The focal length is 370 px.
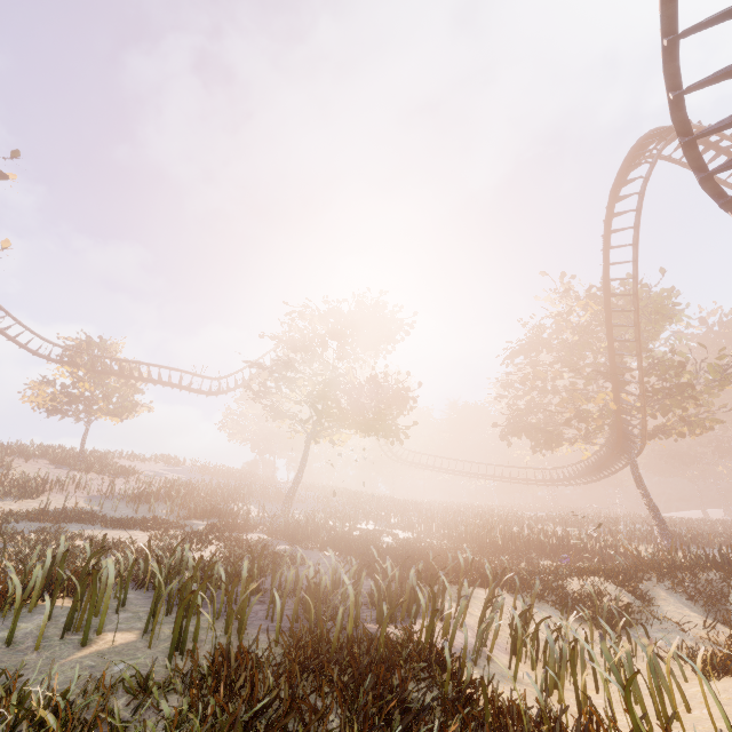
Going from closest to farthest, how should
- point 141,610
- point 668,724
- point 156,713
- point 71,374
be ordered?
point 156,713, point 668,724, point 141,610, point 71,374

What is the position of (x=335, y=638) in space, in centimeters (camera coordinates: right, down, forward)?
(-41, 368, 494)

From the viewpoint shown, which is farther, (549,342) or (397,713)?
(549,342)

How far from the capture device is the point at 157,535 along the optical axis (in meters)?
15.1

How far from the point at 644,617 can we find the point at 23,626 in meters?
14.7

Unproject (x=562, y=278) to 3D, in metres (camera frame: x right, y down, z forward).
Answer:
(17.32, -7.72, 32.31)

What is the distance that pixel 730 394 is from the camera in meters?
54.4

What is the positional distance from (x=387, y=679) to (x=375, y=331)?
21.7m

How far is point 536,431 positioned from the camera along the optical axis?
2728 cm

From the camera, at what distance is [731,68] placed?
6656mm

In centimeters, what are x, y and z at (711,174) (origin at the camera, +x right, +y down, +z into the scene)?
(758, -420, 802)

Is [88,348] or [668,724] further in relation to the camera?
[88,348]

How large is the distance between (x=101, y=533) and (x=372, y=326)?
17.8 meters

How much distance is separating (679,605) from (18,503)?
29500 millimetres

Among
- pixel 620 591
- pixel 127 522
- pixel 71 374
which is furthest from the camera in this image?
pixel 71 374

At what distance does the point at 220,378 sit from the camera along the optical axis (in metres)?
33.9

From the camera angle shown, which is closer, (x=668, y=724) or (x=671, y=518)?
(x=668, y=724)

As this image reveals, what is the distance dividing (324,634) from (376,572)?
429cm

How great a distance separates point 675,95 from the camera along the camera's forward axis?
727cm

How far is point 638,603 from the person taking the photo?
11156 millimetres

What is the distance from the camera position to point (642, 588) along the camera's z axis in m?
12.6

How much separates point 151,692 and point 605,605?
10.2 m

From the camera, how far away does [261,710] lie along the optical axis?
3.63 m
